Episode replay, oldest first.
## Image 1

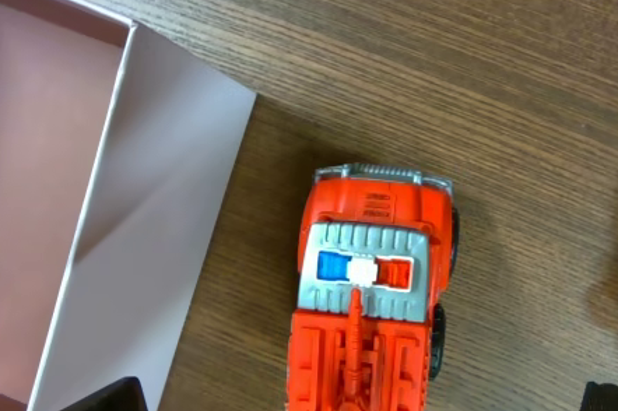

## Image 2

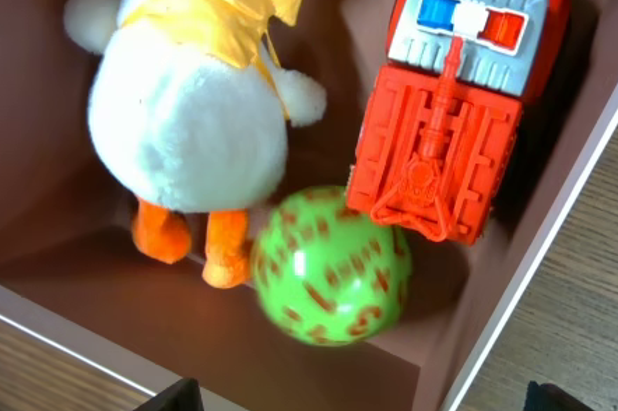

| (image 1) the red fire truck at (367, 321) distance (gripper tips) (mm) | 49 |
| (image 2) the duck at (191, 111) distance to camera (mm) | 146 |
